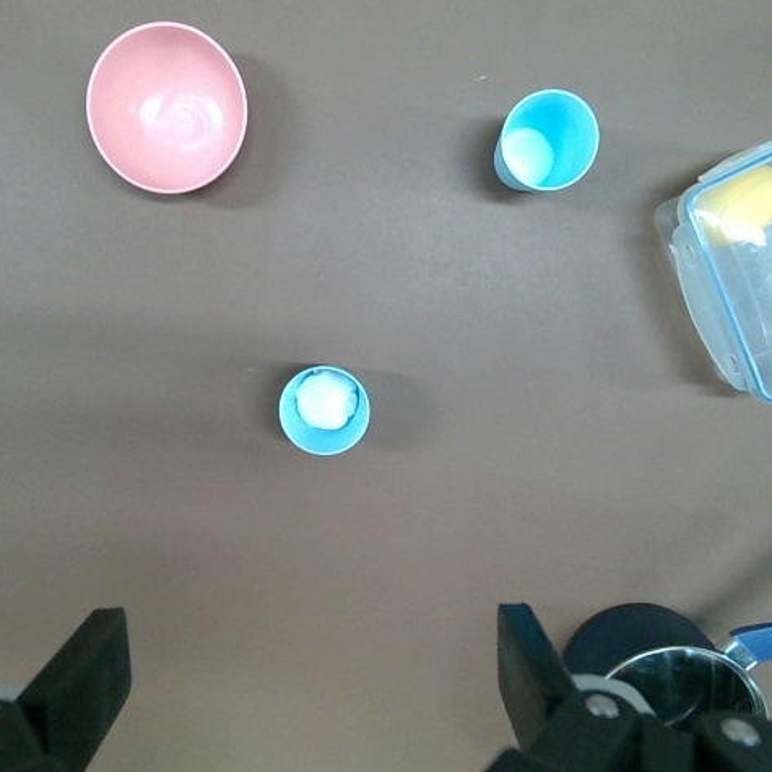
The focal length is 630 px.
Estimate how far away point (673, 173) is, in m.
0.563
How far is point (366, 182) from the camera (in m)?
0.569
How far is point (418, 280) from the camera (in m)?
0.584
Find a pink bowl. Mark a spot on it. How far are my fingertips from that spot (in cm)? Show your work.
Where the fingertips would meet: pixel (315, 613), depth ≈ 16.4 cm
Pink bowl: pixel (166, 101), depth ≈ 55.0 cm
Forward = object depth - fingertip depth = 55.0 - 16.4 = 38.6 cm
Right of the fingertips ≈ -15.6 cm
Down from the fingertips ≈ -30.9 cm
Distance = sqrt(forward^2 + right^2 + down^2) = sqrt(38.6^2 + (-15.6)^2 + (-30.9)^2) = 51.8 cm
